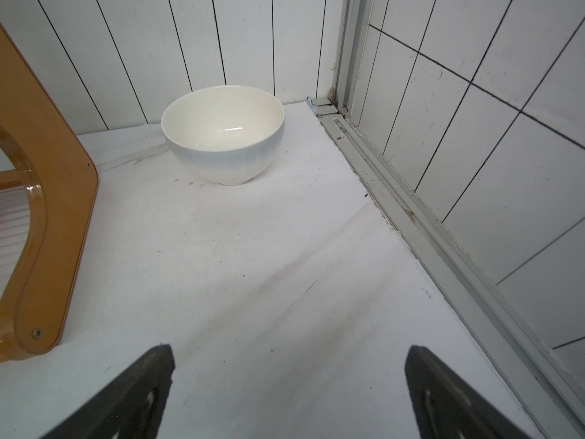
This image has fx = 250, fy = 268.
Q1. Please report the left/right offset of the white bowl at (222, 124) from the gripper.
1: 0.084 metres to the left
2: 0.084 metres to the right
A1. 1

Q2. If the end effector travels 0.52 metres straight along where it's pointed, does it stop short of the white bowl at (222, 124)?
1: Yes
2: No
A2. 2

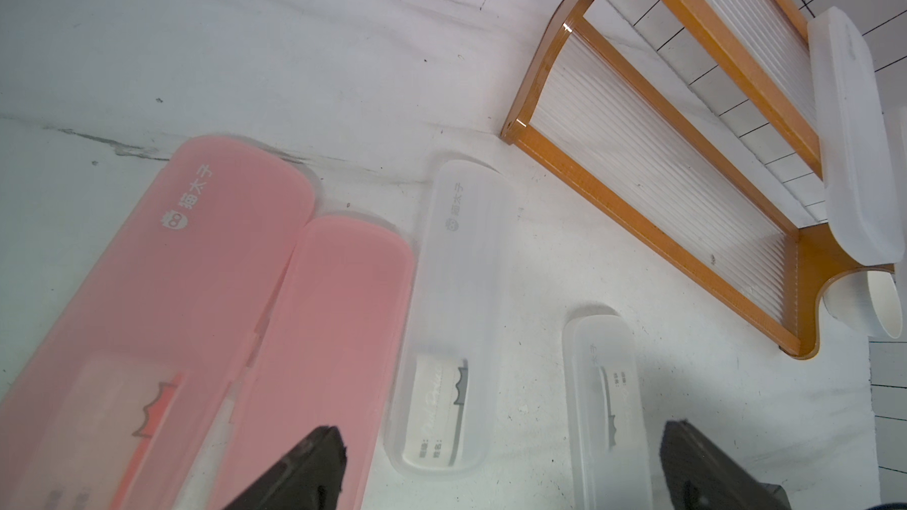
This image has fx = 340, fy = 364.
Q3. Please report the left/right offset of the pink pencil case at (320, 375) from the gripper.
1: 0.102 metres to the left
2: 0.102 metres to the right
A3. 1

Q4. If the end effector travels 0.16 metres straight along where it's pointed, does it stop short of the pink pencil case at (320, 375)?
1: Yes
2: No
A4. 2

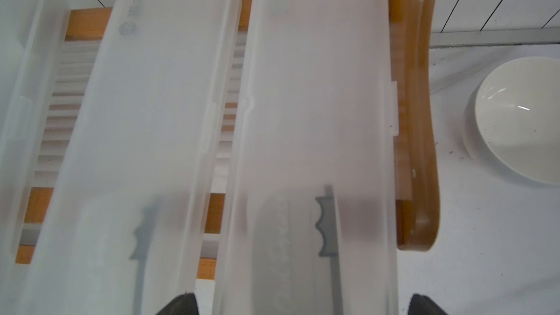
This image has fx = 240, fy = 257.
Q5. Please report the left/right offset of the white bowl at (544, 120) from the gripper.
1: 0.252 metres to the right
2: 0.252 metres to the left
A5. 1

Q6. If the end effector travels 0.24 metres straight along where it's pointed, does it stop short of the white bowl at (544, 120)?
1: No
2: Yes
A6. 1

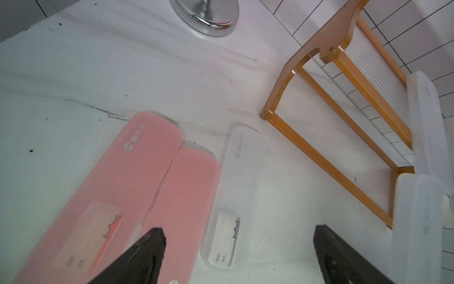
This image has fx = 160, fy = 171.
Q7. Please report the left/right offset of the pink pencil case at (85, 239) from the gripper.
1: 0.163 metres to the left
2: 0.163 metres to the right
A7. 1

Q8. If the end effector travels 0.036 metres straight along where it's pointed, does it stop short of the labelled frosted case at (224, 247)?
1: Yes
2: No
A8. 1

